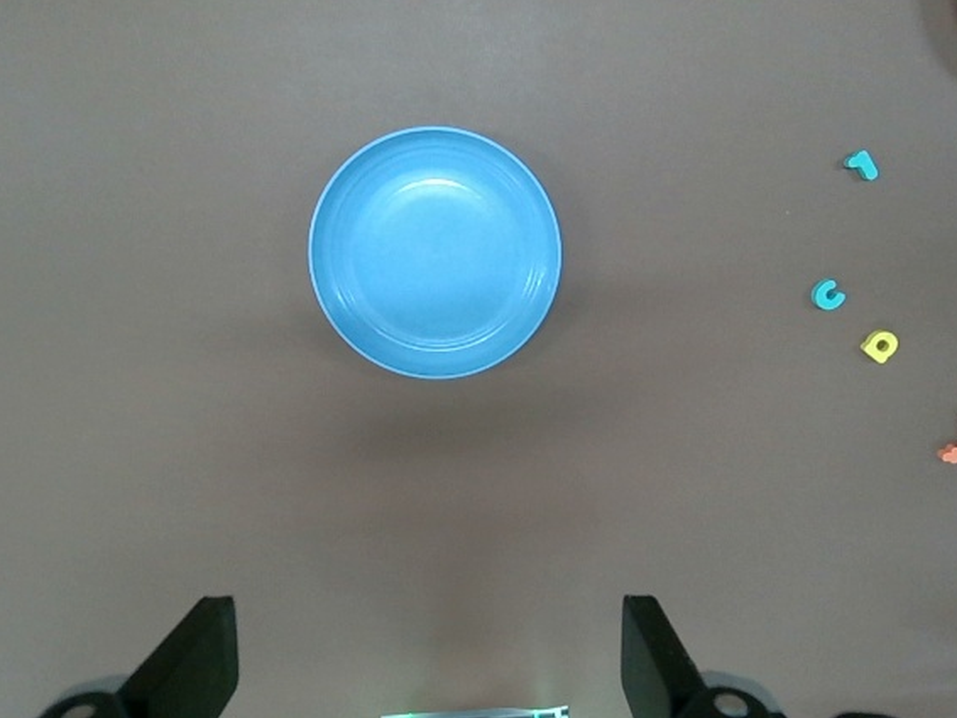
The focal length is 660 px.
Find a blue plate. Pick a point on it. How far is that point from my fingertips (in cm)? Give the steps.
Where the fingertips would meet: at (430, 609), depth ≈ 16.4 cm
Blue plate: at (435, 237), depth ≈ 52.5 cm
Forward = object depth - fingertip depth = 52.5 - 16.4 = 36.1 cm
Right of the fingertips ≈ -1.9 cm
Down from the fingertips ≈ -16.2 cm
Distance = √(forward² + right² + down²) = √(36.1² + (-1.9)² + (-16.2)²) = 39.6 cm
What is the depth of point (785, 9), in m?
0.486
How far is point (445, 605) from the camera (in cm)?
63.7
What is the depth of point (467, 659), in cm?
65.7
